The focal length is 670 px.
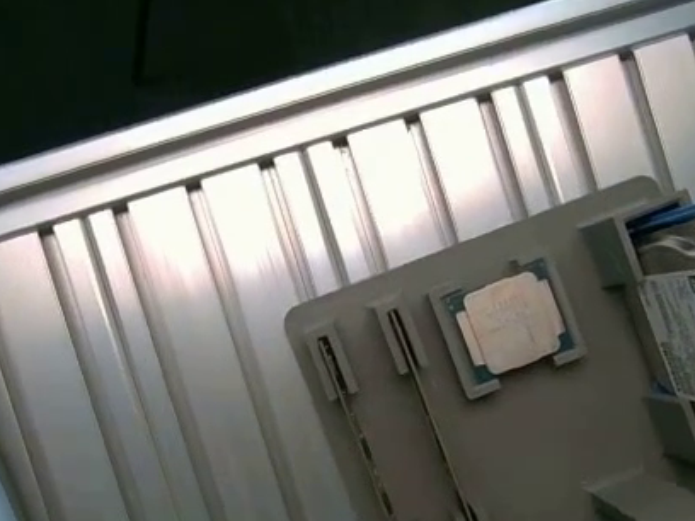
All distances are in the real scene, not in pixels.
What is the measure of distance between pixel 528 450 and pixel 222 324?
0.17m

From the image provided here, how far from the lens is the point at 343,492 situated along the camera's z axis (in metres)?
0.34

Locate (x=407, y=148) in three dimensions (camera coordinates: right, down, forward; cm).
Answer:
(3.2, -5.8, 36.0)

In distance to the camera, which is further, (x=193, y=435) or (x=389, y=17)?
(x=389, y=17)

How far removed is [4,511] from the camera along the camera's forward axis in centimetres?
30.4

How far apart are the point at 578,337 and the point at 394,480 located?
0.12m

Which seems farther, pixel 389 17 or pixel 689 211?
pixel 389 17

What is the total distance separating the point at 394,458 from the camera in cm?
33.4

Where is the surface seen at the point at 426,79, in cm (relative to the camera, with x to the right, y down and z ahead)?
(4.2, -9.5, 36.4)

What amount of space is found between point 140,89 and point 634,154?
98.2 centimetres

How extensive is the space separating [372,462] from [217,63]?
97.8 centimetres

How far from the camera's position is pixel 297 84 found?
0.36 metres

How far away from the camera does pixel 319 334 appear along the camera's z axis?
0.32 metres

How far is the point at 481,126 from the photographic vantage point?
1.189ft

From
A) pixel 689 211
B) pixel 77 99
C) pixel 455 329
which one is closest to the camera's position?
pixel 689 211

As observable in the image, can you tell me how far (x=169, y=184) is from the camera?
1.162ft

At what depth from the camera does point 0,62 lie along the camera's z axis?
3.886 ft

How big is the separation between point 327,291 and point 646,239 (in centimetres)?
15.4

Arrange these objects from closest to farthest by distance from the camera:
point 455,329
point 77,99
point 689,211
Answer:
point 689,211
point 455,329
point 77,99

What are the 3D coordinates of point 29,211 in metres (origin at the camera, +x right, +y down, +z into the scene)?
(-0.165, -0.025, 0.350)

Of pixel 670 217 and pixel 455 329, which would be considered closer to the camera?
pixel 670 217

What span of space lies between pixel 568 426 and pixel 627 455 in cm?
3.5

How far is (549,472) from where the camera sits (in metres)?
0.34
